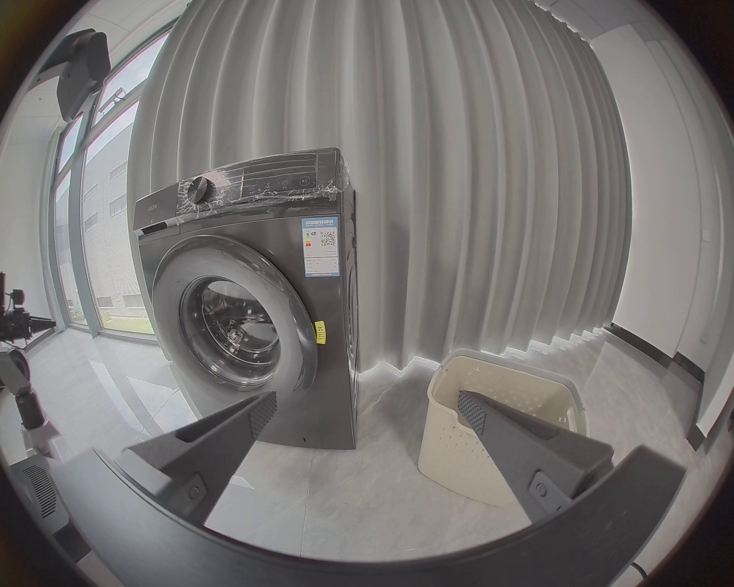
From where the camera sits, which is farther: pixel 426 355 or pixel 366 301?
pixel 426 355

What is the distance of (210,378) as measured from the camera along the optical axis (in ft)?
1.506

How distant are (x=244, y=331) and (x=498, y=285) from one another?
3.485 feet

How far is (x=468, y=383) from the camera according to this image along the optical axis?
0.554 meters

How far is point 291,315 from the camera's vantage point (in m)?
0.391

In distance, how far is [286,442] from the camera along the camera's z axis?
54.6 cm

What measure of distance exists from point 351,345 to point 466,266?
0.648m

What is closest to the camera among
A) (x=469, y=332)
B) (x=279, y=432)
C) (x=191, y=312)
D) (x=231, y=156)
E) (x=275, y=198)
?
(x=275, y=198)

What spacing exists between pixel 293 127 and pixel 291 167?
1.997 ft

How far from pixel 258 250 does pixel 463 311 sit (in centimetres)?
89.5

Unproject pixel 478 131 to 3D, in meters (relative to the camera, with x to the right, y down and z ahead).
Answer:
(0.466, -0.682, 0.622)

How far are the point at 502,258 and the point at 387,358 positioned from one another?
0.758 metres

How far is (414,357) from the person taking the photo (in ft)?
3.403

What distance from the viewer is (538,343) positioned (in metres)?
0.995

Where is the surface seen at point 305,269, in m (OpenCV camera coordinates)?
(-0.117, -0.044, 0.365)

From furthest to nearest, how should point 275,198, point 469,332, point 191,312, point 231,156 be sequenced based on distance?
1. point 469,332
2. point 231,156
3. point 191,312
4. point 275,198

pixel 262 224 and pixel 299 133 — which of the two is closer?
pixel 262 224

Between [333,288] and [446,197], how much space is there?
67.6 centimetres

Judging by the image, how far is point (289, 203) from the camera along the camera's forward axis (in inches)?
12.71

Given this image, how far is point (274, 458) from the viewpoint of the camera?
50.8 centimetres

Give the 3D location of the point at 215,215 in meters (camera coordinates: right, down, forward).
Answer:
(-0.304, -0.155, 0.321)

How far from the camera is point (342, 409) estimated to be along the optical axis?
48.2 centimetres

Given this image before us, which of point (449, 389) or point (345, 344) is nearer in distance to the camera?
point (345, 344)
